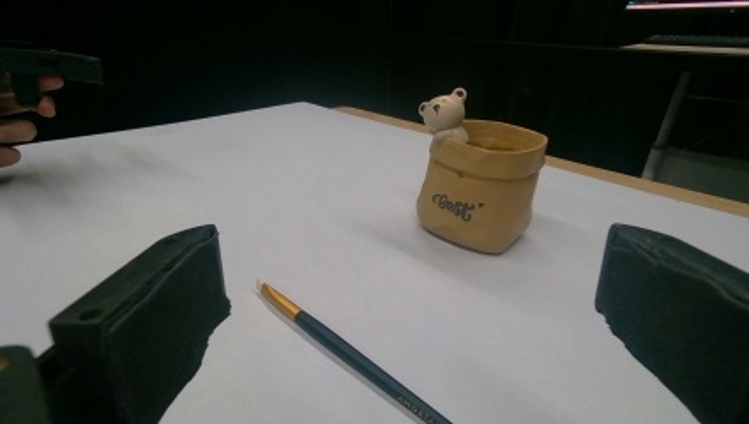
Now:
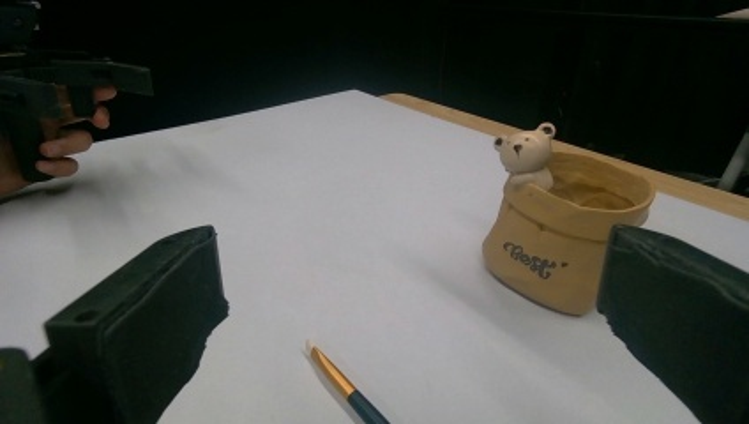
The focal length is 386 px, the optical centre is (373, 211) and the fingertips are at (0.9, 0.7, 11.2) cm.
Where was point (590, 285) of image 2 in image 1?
[504, 223]
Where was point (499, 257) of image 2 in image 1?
[429, 210]
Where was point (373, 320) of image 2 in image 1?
[319, 266]
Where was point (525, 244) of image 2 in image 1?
[449, 192]
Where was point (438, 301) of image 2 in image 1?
[378, 250]
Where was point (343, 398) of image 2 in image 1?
[290, 320]
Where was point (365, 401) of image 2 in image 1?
[312, 319]
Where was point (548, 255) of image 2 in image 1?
[468, 198]
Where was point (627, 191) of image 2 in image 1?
[530, 147]
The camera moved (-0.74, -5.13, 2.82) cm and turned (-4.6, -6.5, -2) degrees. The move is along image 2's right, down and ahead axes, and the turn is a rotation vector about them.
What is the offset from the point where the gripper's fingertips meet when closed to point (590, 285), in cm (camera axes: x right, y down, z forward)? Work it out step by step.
In image 1: (504, 223)
Lens distortion: small
With the camera's turn undone = (504, 223) rotated by (4.6, 6.5, 2) degrees = (555, 197)
Shift in y = 197 - 285 = -88 px
Pixels from centre = 197 - 211 = -14 px
Depth = (focal length * move down - pixels from centre * move ahead) / shift = (386 * (-5.13) - (-14) * 2.82) / (-88) = (-1980.18 - (-39.48)) / (-88) = -1940.7 / (-88) = 22.1 cm
Right of the camera = (x - centre x) * depth / focal length = (590 - 373) * 22.1 / 386 = 12.4 cm
Down from the camera = (y - centre y) * depth / focal length = (285 - 211) * 22.1 / 386 = 4.2 cm
From the fingertips = (right, down, depth) - fingertips = (12.4, 4.2, 22.1) - (0.9, 0.7, 11.2) = (11.5, 3.5, 10.9) cm
Between the fingers? no
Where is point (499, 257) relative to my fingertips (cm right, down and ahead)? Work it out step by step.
In image 1: (429, 210)
Lens distortion: small
With the camera's turn undone = (429, 210) rotated by (4.6, 6.5, 2) degrees = (475, 181)
Shift in y = 181 - 257 = -76 px
Pixels from centre = 181 - 211 = -30 px
Depth = (focal length * move down - pixels from centre * move ahead) / shift = (386 * (-5.13) - (-30) * 2.82) / (-76) = (-1980.18 - (-84.6)) / (-76) = -1895.58 / (-76) = 24.9 cm
Right of the camera = (x - centre x) * depth / focal length = (499 - 373) * 24.9 / 386 = 8.1 cm
Down from the camera = (y - centre y) * depth / focal length = (257 - 211) * 24.9 / 386 = 3.0 cm
From the fingertips = (right, down, depth) - fingertips = (8.1, 3.0, 24.9) - (0.9, 0.7, 11.2) = (7.2, 2.3, 13.7) cm
Between the fingers? no
